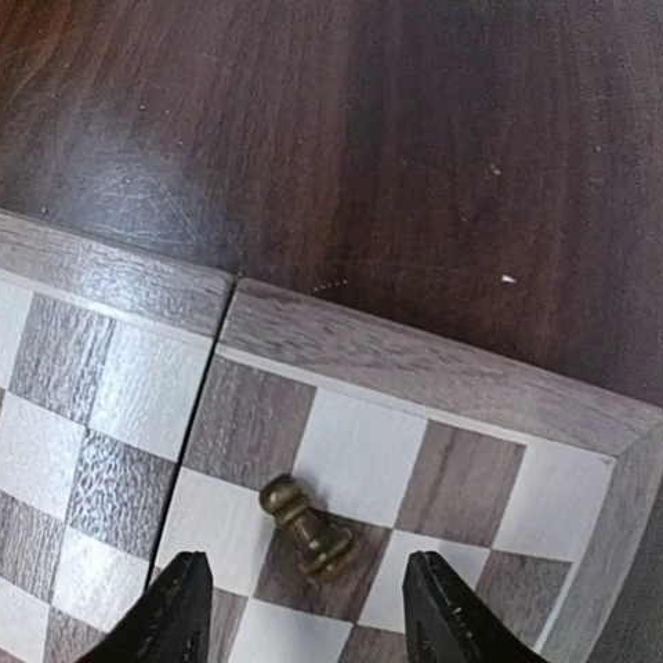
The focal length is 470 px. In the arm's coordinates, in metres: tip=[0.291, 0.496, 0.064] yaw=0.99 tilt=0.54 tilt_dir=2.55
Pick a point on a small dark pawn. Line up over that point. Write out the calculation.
Small dark pawn: pixel (328, 549)
Spot straight below the gripper: (307, 563)
Offset right in the image ≈ 0.005 m
Offset up in the image ≈ 0.003 m
Image right, in the arm's axes = (cos(yaw), sin(yaw)) = (cos(0.99), sin(0.99)) = (0.549, 0.836)
Image up, in the arm's axes = (-sin(yaw), cos(yaw)) = (-0.836, 0.549)
Move = offset right · image right + offset up · image up = 0.005 · (0.549, 0.836) + 0.003 · (-0.836, 0.549) = (0.000, 0.006) m
Target = tip + move = (0.291, 0.496) + (0.000, 0.006) = (0.291, 0.502) m
Length of the move = √(0.000² + 0.006²) = 0.006 m
Lined up to begin with (within 0.02 m)? 0.006 < 0.02, so yes
